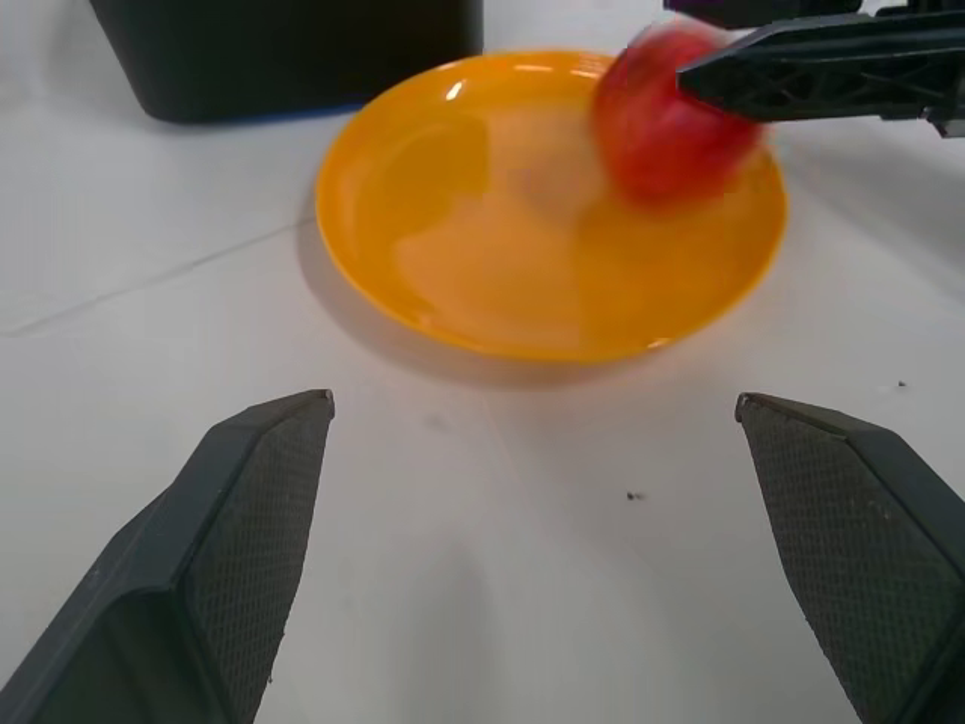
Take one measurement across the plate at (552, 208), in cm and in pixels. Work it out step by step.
Real size: about 19.2 cm
Endpoints: (317, 208), (787, 208)
Size in the image = 787 - 317 = 470 px
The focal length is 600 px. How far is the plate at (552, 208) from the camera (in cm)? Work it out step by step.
Depth = focal length * real size / size in the image = 600 * 19.2 / 470 = 24.5 cm
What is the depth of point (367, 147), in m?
0.282
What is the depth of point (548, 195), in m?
0.274
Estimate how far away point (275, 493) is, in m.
0.077
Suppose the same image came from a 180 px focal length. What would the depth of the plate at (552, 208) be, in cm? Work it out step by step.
Depth = focal length * real size / size in the image = 180 * 19.2 / 470 = 7.4 cm
